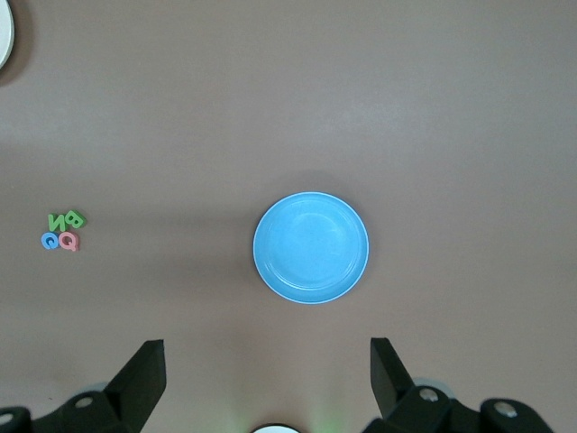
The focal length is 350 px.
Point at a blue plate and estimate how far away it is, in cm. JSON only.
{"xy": [310, 247], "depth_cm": 62.0}
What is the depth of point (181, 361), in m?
0.67
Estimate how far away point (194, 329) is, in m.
0.66
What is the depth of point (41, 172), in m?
0.62
